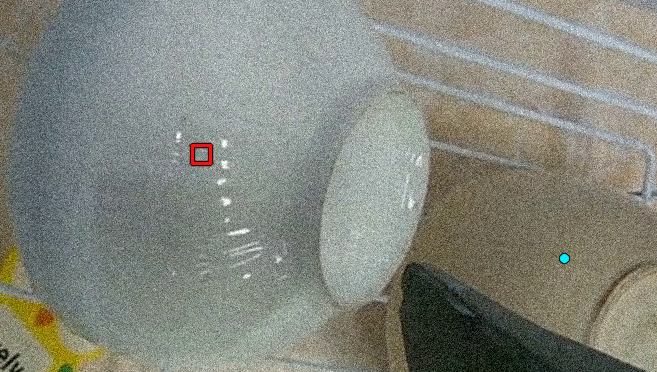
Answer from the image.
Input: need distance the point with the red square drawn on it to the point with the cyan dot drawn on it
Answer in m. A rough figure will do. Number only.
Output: 0.14
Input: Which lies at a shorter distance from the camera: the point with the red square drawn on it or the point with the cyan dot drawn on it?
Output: point with the red square drawn on it
